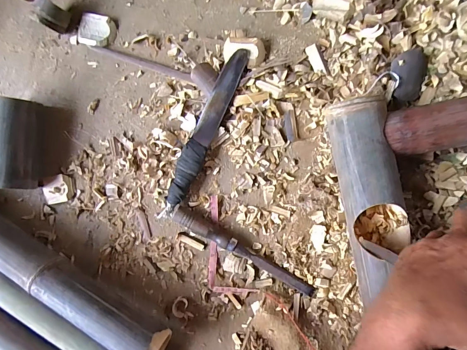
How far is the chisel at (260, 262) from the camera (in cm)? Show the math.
Edges: (174, 210), (314, 293)
Actual span parallel to the image plane ≈ 24.8 cm
Span in the image = sqrt((314 - 174)^2 + (293 - 210)^2) = 163 px
Focal length ≈ 300 px
Depth = focal length * actual span / span in the image = 300 * 24.8 / 163 = 45.6 cm
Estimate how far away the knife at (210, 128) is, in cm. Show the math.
Edges: (242, 48), (169, 207)
Actual span parallel to the image plane ≈ 27.3 cm
Span in the image = sqrt((242 - 169)^2 + (207 - 48)^2) = 175 px
Depth = focal length * actual span / span in the image = 300 * 27.3 / 175 = 46.8 cm
